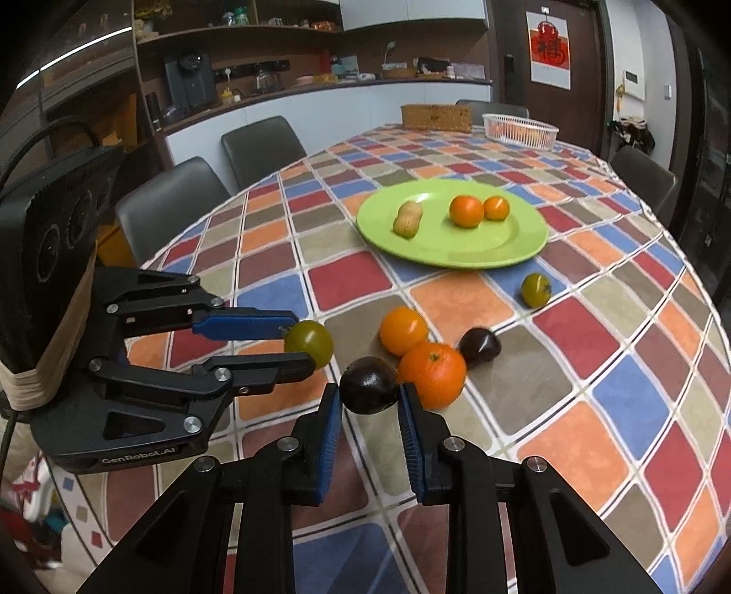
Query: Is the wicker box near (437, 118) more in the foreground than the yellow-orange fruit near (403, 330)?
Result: no
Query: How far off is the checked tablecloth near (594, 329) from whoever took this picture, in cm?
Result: 18.0
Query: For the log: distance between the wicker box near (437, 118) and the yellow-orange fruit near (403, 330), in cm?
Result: 94.8
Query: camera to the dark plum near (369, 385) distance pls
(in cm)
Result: 10.9
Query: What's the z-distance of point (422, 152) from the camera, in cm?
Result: 57.5
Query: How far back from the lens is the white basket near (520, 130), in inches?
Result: 24.5
